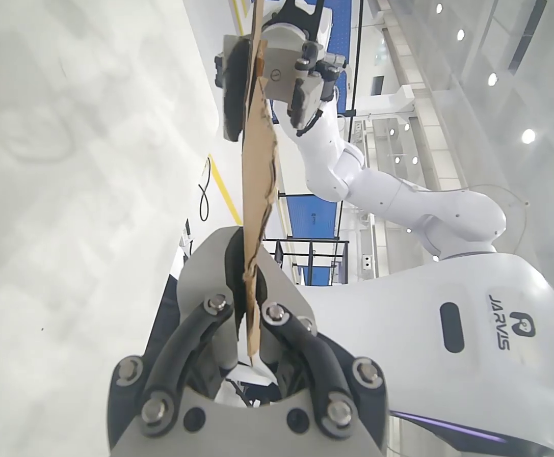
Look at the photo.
(1) From this vantage point, how far off is pixel (443,339)?
Solution: ~0.341 m.
(2) Could you estimate how far pixel (412,97) is from the camera?
Solution: ~5.305 m.
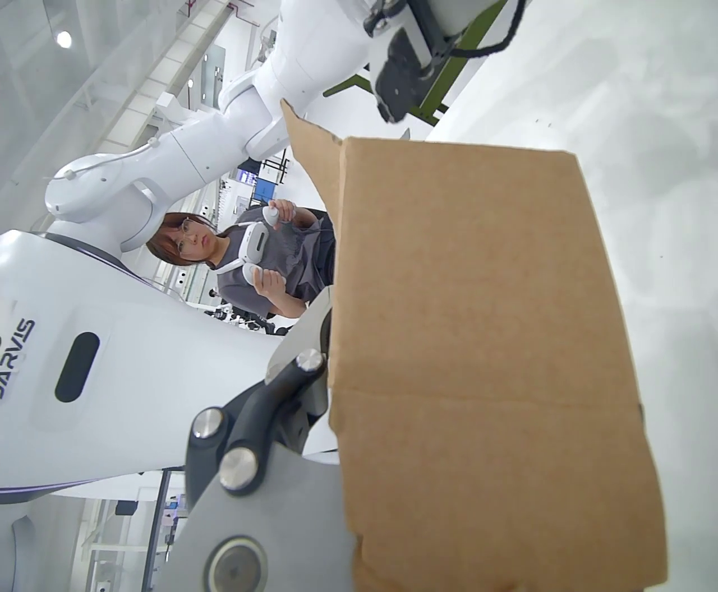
(3) From this vantage point, how far off is the carton near (475,336)?
Solution: ~0.057 m.
(4) Could you estimate how far pixel (263,527) is from the camera?
Solution: ~0.049 m.
